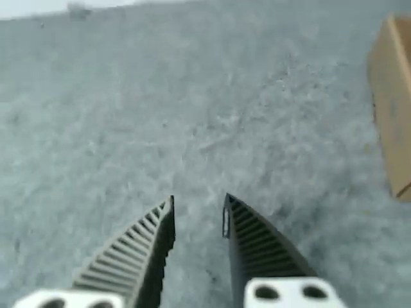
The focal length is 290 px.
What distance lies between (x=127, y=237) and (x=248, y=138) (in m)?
0.16

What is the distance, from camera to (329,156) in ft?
0.73

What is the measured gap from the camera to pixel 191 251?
0.19 metres

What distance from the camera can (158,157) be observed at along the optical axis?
238 mm

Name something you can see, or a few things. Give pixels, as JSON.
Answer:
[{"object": "box", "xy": [393, 109]}]

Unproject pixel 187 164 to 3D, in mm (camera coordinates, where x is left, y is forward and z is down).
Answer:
(14, 230, 7)

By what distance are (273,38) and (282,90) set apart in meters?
0.08

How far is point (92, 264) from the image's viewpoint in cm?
8.5

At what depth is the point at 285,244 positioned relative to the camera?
0.310ft

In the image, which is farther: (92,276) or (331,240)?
(331,240)

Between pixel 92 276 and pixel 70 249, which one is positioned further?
pixel 70 249

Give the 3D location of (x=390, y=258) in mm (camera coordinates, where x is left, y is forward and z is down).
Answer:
(-113, 178, 63)

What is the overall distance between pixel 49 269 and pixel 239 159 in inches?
6.10

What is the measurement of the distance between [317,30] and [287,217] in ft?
0.74

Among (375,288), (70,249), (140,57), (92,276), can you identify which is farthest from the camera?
(140,57)

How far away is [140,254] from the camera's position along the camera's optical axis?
0.09 meters

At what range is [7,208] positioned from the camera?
0.762 feet

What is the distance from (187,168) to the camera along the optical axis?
22.8 centimetres
